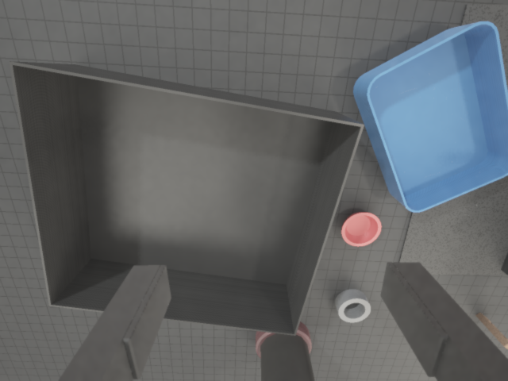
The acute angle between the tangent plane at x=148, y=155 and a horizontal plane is 0°.
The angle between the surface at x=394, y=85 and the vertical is 90°.
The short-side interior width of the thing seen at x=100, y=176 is 25.3cm.
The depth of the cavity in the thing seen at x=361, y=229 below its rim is 1.1cm.
